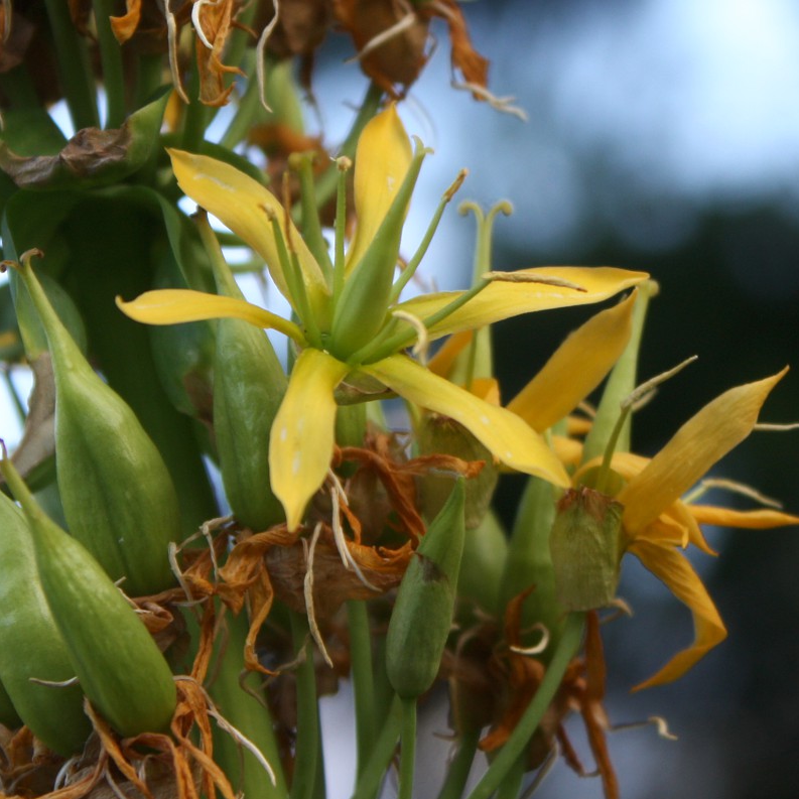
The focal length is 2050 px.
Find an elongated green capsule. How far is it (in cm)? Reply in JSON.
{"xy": [20, 610], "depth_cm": 20.0}
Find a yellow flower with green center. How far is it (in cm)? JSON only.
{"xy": [365, 306], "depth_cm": 21.3}
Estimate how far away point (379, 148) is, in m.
0.230
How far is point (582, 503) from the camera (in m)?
0.225
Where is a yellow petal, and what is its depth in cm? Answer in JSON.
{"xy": [523, 295], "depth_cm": 21.6}
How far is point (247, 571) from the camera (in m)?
0.211
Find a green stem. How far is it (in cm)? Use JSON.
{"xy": [302, 760], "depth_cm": 21.9}
